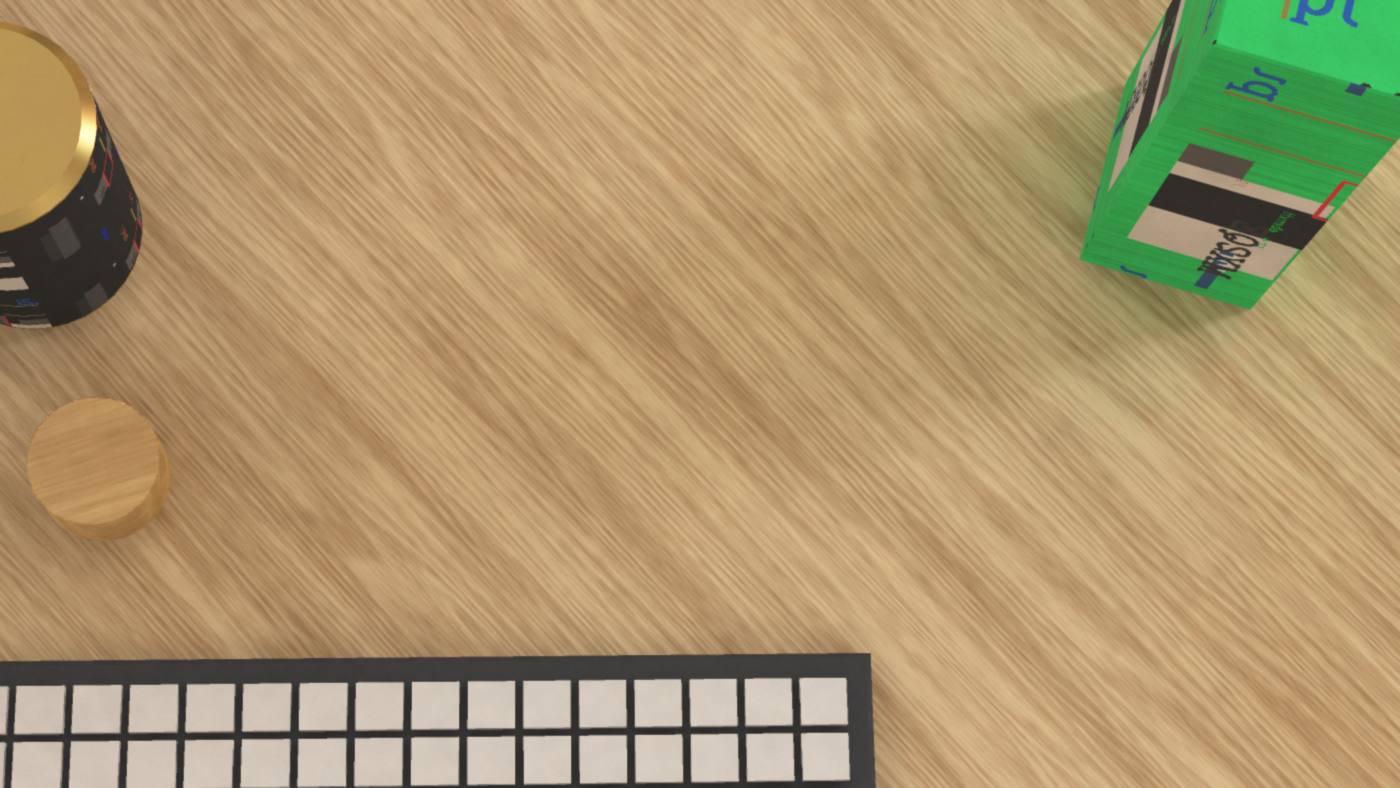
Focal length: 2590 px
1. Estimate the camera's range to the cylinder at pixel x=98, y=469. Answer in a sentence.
In this image, the depth of the cylinder at pixel x=98, y=469 is roughly 34.9 inches.
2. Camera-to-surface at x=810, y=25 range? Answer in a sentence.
Looking through the camera, the surface at x=810, y=25 is about 38.5 inches away.
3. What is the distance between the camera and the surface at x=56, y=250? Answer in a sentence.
The distance from the camera to the surface at x=56, y=250 is 33.8 inches.
